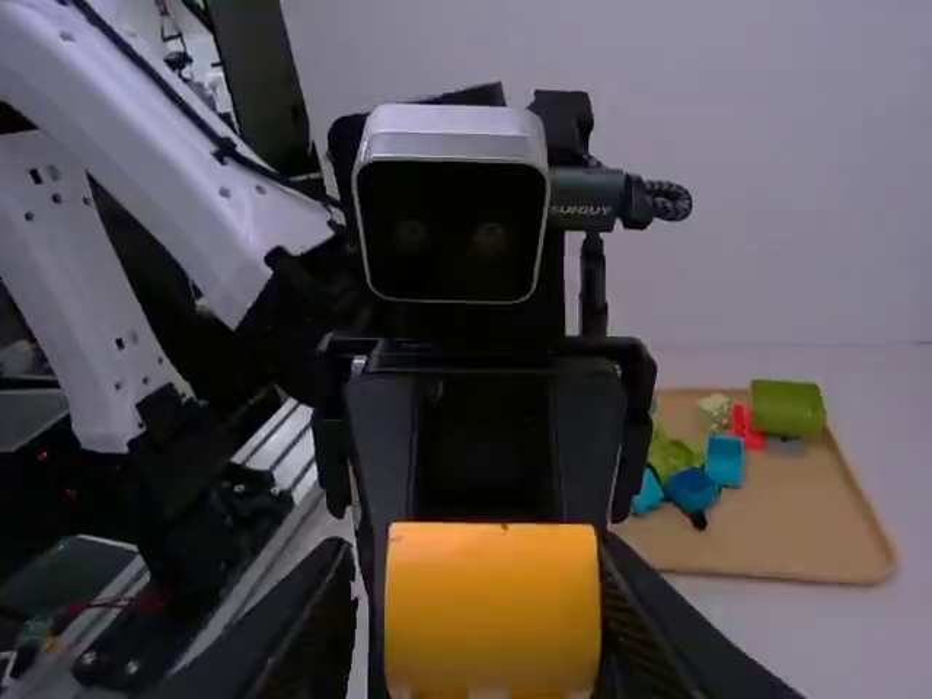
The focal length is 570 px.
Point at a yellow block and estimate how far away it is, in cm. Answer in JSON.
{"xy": [492, 610], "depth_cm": 8.1}
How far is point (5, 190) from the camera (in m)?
0.301
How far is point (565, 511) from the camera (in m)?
0.126
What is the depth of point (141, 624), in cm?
42.9
